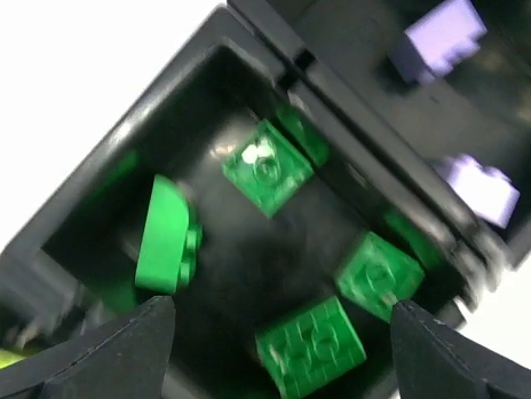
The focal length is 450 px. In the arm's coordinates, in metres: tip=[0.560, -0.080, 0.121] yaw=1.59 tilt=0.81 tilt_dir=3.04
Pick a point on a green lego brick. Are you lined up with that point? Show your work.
Green lego brick: at (314, 347)
Where the gripper would land if lowered straight down: (263, 275)
Offset right in the picture ≈ 0.024 m
Offset up in the picture ≈ -0.034 m
Picture right, in the arm's axes = (cos(yaw), sin(yaw)) = (cos(1.59), sin(1.59)) = (-0.019, 1.000)
Picture up, in the arm's axes = (-sin(yaw), cos(yaw)) = (-1.000, -0.019)
Move = offset right * picture right + offset up * picture up = 0.024 * (-0.019, 1.000) + (-0.034) * (-1.000, -0.019) = (0.034, 0.025) m
New position = tip + move = (0.560, -0.080) + (0.034, 0.025) = (0.594, -0.055) m
Distance to move = sqrt(0.034^2 + 0.025^2) = 0.042 m
Lined up (within 0.02 m)? 0.042 >= 0.02, so no
